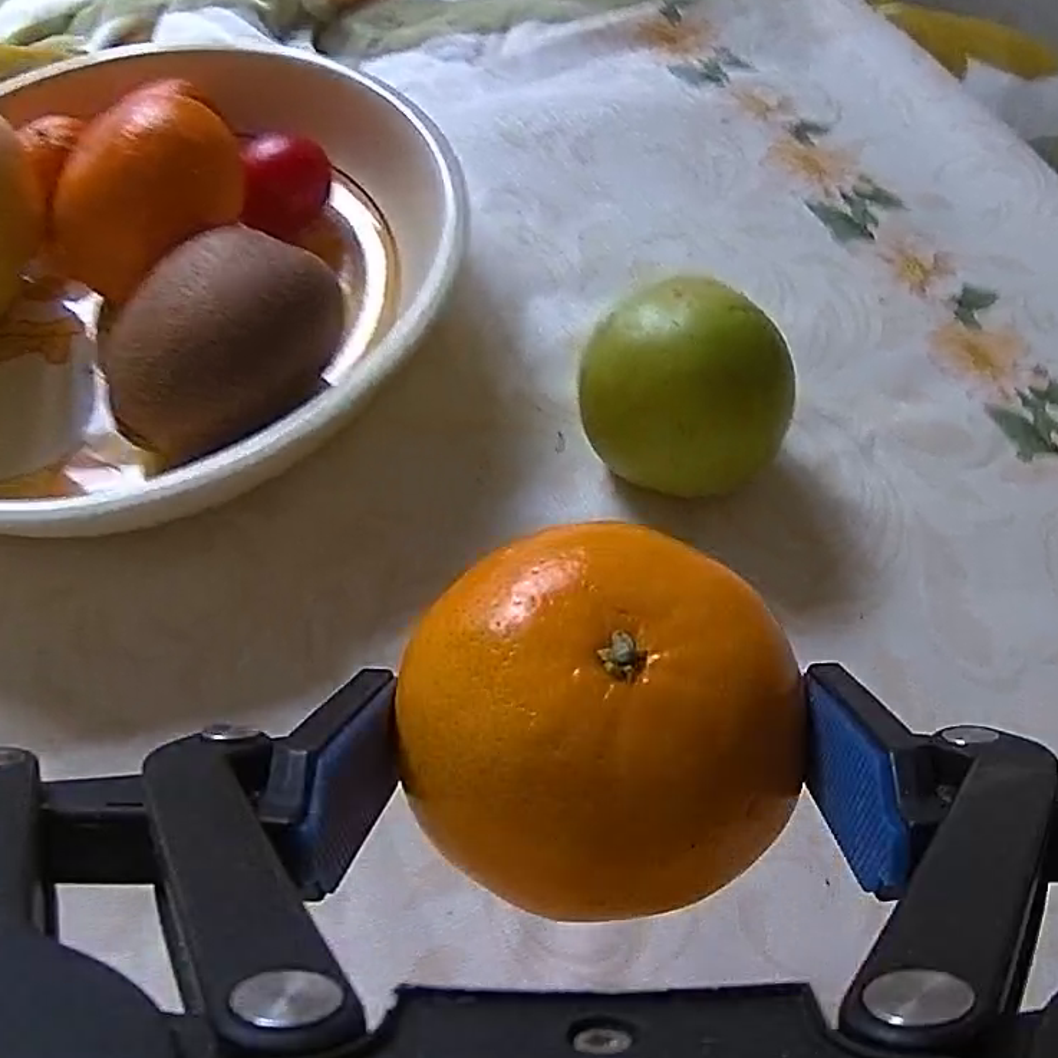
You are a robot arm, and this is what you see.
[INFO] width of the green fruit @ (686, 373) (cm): 5.0
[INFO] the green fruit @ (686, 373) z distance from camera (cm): 24.1
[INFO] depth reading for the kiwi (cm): 23.1
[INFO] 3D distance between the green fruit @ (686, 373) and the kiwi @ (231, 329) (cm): 10.3
